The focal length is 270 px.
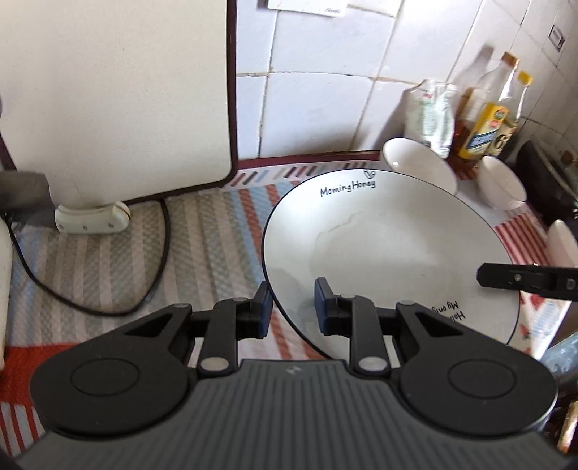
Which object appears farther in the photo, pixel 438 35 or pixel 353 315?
pixel 438 35

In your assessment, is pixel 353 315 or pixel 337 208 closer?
pixel 353 315

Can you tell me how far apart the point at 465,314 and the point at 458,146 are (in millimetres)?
396

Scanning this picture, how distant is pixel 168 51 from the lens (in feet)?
0.588

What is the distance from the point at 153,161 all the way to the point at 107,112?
76 millimetres

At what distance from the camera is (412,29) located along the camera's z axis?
0.854 ft

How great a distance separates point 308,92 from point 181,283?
26.2 cm

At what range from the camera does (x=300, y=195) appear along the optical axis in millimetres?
195

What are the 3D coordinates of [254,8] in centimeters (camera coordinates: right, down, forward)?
(-3.8, -20.8, 19.9)

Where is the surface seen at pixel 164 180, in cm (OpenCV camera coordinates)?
(-14.3, -4.9, 27.6)

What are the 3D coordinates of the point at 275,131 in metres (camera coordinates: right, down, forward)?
(-0.023, -0.122, 0.341)

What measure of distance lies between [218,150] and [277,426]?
274 mm

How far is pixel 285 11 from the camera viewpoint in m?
0.212

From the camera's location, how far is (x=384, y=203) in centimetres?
20.5

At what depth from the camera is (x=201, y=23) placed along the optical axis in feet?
0.564

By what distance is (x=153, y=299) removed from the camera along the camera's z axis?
22.7 centimetres

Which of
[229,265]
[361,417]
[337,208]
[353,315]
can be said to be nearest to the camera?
[361,417]

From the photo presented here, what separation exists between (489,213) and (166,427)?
528mm

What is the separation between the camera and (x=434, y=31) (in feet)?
0.873

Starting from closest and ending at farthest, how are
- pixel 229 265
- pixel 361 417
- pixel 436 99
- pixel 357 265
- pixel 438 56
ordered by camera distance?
pixel 361 417
pixel 357 265
pixel 229 265
pixel 438 56
pixel 436 99

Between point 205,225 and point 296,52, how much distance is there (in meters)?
0.215

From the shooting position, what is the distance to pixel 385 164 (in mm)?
322

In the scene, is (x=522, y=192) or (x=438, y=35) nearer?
(x=438, y=35)
